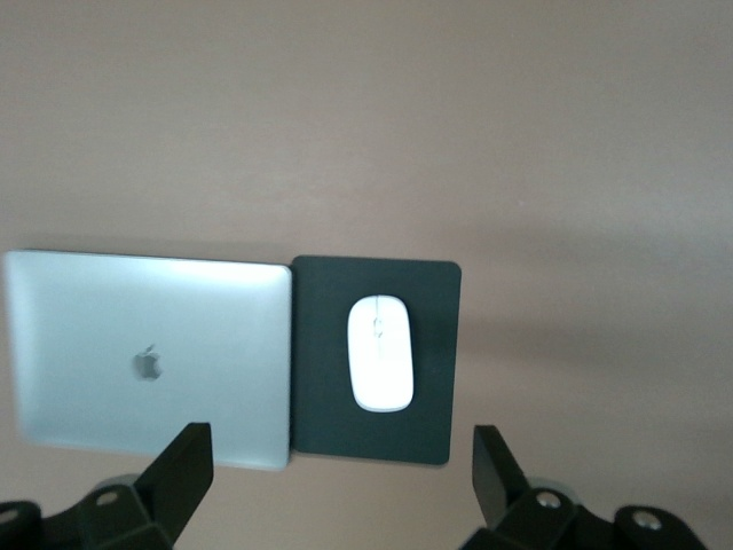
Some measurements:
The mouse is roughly 0.059 m across.
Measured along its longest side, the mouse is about 0.112 m.
